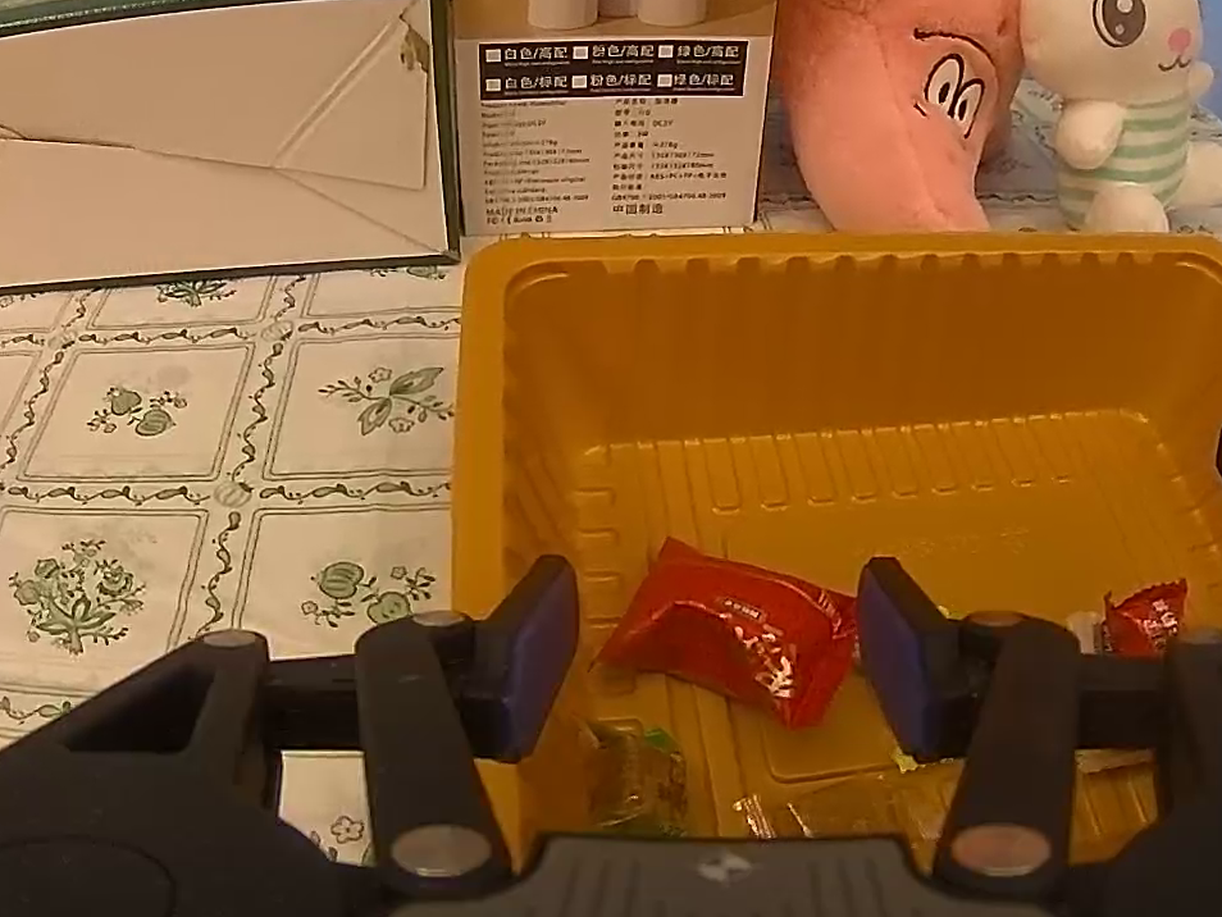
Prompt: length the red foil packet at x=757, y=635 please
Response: 5.9 cm.

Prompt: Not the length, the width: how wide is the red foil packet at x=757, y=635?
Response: 3.4 cm.

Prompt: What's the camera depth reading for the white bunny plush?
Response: 38.1 cm.

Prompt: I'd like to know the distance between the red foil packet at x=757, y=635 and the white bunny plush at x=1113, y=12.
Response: 31.2 cm.

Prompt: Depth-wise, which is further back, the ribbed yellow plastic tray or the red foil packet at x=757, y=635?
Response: The ribbed yellow plastic tray.

